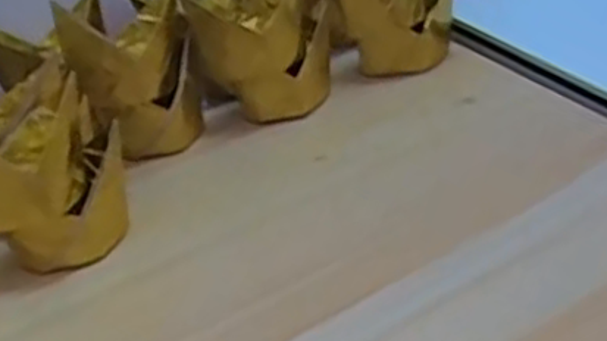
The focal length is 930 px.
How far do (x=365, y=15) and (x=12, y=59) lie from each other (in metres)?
0.163

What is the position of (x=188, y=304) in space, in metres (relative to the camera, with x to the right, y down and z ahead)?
(-0.042, 0.050, 0.349)

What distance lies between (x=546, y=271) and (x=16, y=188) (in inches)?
7.80

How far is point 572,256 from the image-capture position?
0.340 metres

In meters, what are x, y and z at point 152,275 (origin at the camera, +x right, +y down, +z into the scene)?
(-0.059, 0.041, 0.368)

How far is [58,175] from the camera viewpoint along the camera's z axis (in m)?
0.365

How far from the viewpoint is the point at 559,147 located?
400 millimetres

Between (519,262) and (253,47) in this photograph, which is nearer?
(519,262)

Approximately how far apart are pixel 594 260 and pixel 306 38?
182 millimetres

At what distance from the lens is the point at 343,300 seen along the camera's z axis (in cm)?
33.6

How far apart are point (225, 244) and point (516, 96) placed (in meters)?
0.160

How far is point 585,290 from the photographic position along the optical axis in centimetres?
32.4

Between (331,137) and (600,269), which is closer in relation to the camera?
(600,269)

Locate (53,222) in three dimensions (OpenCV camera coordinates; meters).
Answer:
(-0.095, 0.020, 0.366)

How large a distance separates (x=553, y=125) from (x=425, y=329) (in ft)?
0.466

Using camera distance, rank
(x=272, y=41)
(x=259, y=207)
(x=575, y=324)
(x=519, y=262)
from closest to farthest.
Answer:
(x=575, y=324)
(x=519, y=262)
(x=259, y=207)
(x=272, y=41)

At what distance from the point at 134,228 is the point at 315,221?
0.076 metres

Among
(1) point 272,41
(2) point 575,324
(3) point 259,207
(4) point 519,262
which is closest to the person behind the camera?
(2) point 575,324

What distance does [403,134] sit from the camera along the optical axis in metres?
0.424

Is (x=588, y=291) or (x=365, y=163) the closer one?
(x=588, y=291)

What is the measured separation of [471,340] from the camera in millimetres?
308

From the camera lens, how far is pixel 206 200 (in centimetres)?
40.3

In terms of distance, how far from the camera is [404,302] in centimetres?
33.0
